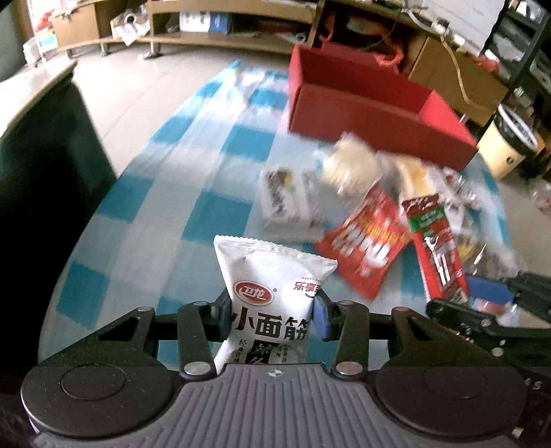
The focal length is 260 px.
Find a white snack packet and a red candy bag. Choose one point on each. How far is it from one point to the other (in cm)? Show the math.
White snack packet: pixel (293, 215), depth ≈ 23.8 cm
Red candy bag: pixel (368, 241), depth ≈ 24.2 cm
Gap across the image ≈ 7.8 cm
Depth gap = 24.2 - 23.8 = 0.4 cm
Distance = √(gap across the image² + depth gap²) = √(7.8² + 0.4²) = 7.8 cm
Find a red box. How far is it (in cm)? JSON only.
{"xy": [335, 95], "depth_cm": 25.5}
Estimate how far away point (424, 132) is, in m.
0.28
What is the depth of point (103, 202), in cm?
23.8
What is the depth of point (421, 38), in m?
0.65
